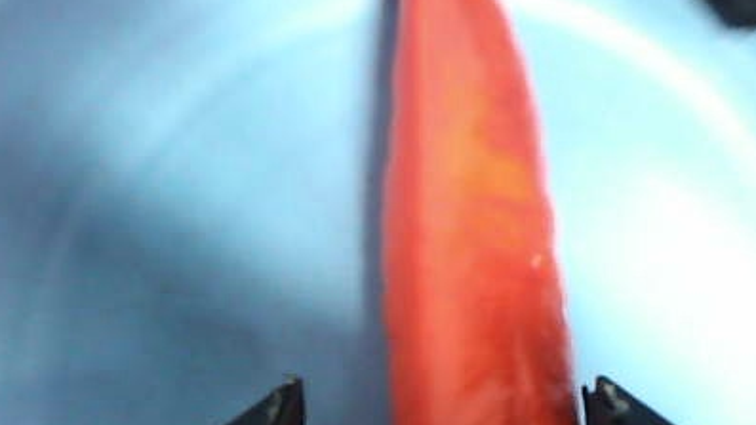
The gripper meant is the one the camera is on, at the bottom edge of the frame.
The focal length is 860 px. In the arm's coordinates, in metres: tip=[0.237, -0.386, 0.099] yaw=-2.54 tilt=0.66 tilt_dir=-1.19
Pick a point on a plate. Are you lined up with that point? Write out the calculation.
Plate: pixel (56, 214)
Going straight down, the gripper lands at: (437, 413)
Offset right in the image ≈ -0.065 m
Offset up in the image ≈ 0.034 m
Image right, in the arm's axes = (cos(yaw), sin(yaw)) = (cos(-2.54), sin(-2.54)) = (-0.824, -0.566)
Image up, in the arm's axes = (-sin(yaw), cos(yaw)) = (0.566, -0.824)
Move = offset right × image right + offset up × image up = -0.065 × (-0.824, -0.566) + 0.034 × (0.566, -0.824) = (0.073, 0.009) m
New position = tip + move = (0.237, -0.386) + (0.073, 0.009) = (0.310, -0.377) m
Distance to move = √(0.073² + 0.009²) = 0.074 m
Lined up (within 0.02 m)? 0.074 ≥ 0.02, so no
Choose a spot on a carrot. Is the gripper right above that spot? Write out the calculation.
Carrot: pixel (473, 254)
Going straight down, the gripper lands at: (437, 413)
Offset right in the image ≈ 0.007 m
Offset up in the image ≈ 0.028 m
Image right, in the arm's axes = (cos(yaw), sin(yaw)) = (cos(-2.54), sin(-2.54)) = (-0.824, -0.566)
Image up, in the arm's axes = (-sin(yaw), cos(yaw)) = (0.566, -0.824)
Move = offset right × image right + offset up × image up = 0.007 × (-0.824, -0.566) + 0.028 × (0.566, -0.824) = (0.010, -0.027) m
New position = tip + move = (0.237, -0.386) + (0.010, -0.027) = (0.247, -0.413) m
Distance to move = √(0.010² + (-0.027)²) = 0.029 m
Lined up (within 0.02 m)? 0.029 ≥ 0.02, so no
